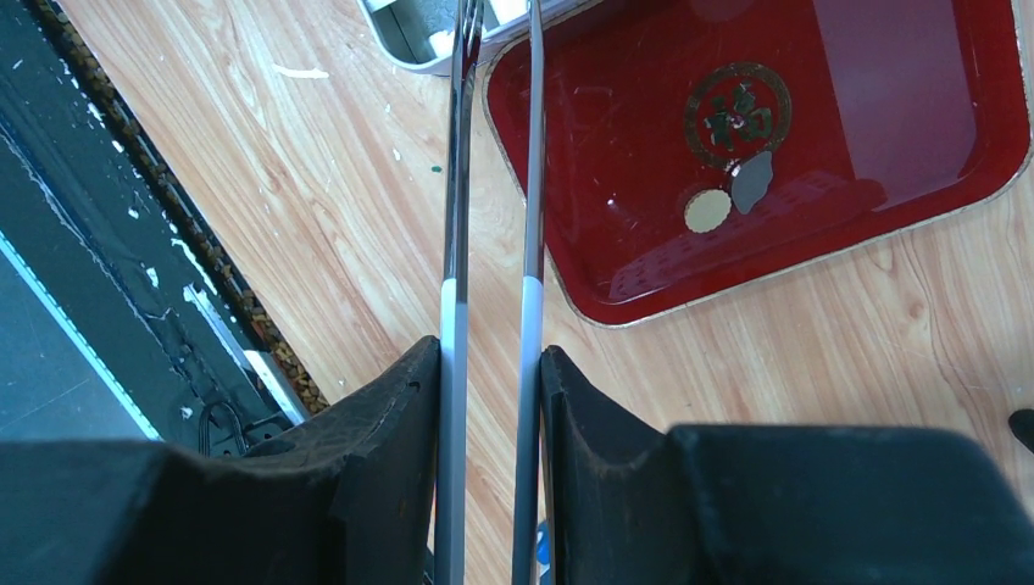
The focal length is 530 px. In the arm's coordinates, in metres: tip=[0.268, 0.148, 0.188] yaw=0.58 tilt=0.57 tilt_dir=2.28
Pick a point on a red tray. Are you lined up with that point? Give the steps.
Red tray: pixel (871, 88)
Going straight down, the gripper lands at: (529, 230)
Error right in the image ~ 0.177 m
Error up in the image ~ 0.077 m
Image right, in the arm's axes = (cos(yaw), sin(yaw)) = (cos(0.58), sin(0.58)) = (0.836, 0.548)
Image up, in the arm's axes = (-sin(yaw), cos(yaw)) = (-0.548, 0.836)
Move = error right * image right + error up * image up = 0.177 * (0.836, 0.548) + 0.077 * (-0.548, 0.836) = (0.106, 0.161) m
New position = tip + move = (0.268, 0.148) + (0.106, 0.161) = (0.374, 0.309) m
Length of the move = sqrt(0.106**2 + 0.161**2) = 0.193 m
Lined up (within 0.02 m)? 0.193 >= 0.02, so no
